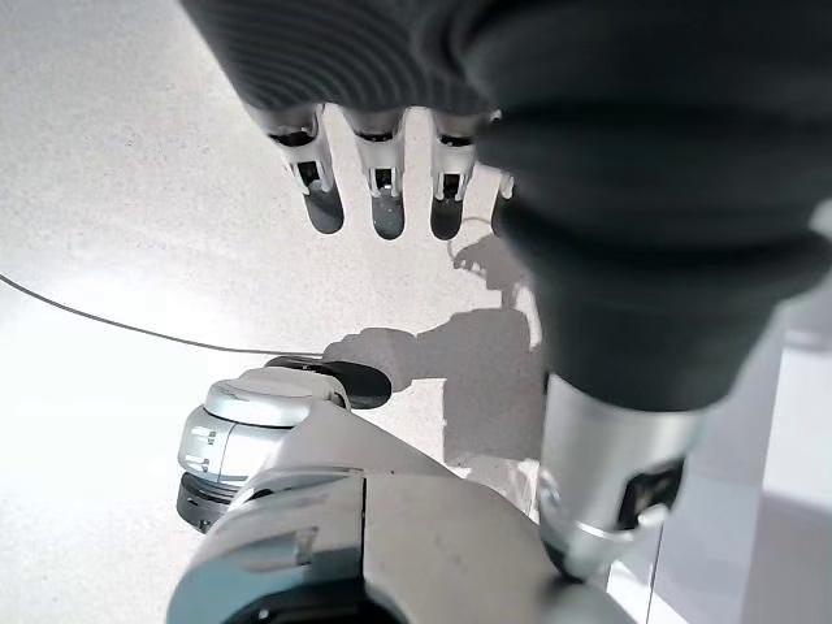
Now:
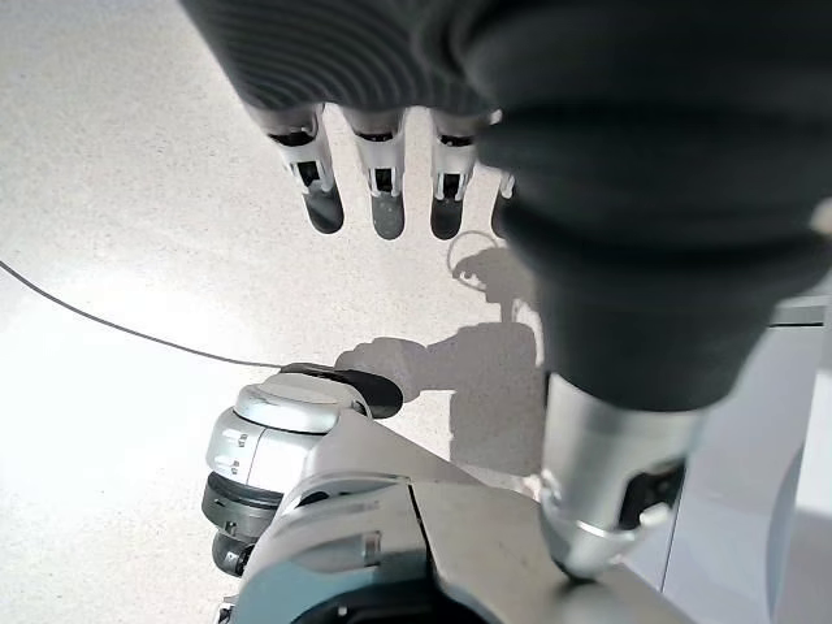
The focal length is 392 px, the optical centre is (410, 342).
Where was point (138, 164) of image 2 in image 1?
[108, 159]
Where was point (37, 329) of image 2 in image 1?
[14, 333]
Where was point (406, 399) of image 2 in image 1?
[395, 388]
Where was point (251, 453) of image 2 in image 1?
[221, 449]
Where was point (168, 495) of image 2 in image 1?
[158, 495]
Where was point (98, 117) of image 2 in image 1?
[64, 113]
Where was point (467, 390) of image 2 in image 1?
[457, 377]
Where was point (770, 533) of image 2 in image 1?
[762, 507]
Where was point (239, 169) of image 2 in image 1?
[212, 160]
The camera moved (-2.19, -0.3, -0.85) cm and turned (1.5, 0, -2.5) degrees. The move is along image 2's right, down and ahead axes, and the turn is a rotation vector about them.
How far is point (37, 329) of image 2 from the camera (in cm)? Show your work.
In image 1: (14, 333)
Lens distortion: small
With the camera's turn undone = (14, 333) rotated by (-1.5, 0, 2.5) degrees = (15, 326)
Disparity in x = 15 - 37 = -22 px
Pixels from centre = 15 - 410 = -395 px
Depth = (focal length · move right - pixels from centre · move ahead) / disparity = (392 · (-2.19) - (-395) · (-0.85)) / (-22) = (-858.48 - 335.75) / (-22) = -1194.23 / (-22) = 54.3 cm
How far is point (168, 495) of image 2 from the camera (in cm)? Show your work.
In image 1: (158, 495)
Lens distortion: small
With the camera's turn undone = (158, 495) rotated by (-1.5, 0, 2.5) degrees = (149, 496)
Disparity in x = 149 - 168 = -19 px
Pixels from centre = 149 - 410 = -261 px
Depth = (focal length · move right - pixels from centre · move ahead) / disparity = (392 · (-2.19) - (-261) · (-0.85)) / (-19) = (-858.48 - 221.85) / (-19) = -1080.33 / (-19) = 56.9 cm
